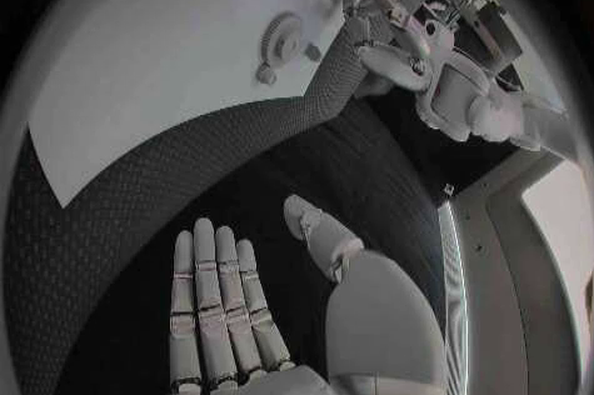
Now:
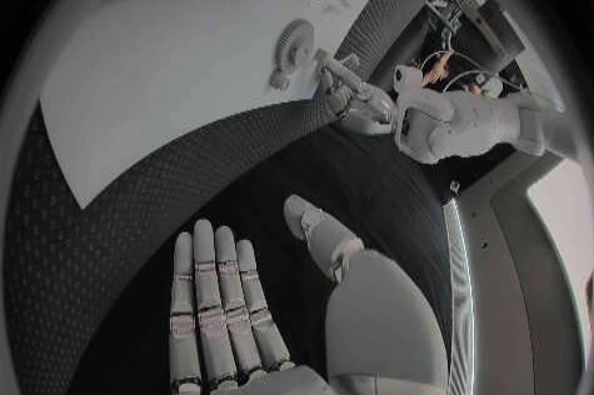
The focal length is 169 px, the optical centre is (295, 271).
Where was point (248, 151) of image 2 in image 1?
[236, 148]
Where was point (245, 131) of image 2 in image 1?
[233, 128]
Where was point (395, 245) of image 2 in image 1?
[389, 246]
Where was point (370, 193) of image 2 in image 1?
[364, 193]
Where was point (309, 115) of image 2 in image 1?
[300, 113]
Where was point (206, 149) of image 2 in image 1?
[191, 145]
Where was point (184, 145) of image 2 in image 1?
[167, 141]
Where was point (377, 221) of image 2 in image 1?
[370, 222]
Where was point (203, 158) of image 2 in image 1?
[188, 154]
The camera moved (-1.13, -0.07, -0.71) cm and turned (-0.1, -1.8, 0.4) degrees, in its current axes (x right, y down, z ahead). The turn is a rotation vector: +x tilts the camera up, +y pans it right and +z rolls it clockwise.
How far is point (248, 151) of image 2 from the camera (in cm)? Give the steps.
In image 1: (236, 148)
Lens distortion: too large to triangulate
Depth ≈ 25.3 cm
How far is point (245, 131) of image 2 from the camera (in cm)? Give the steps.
In image 1: (233, 128)
Lens distortion: too large to triangulate
Depth ≈ 20.7 cm
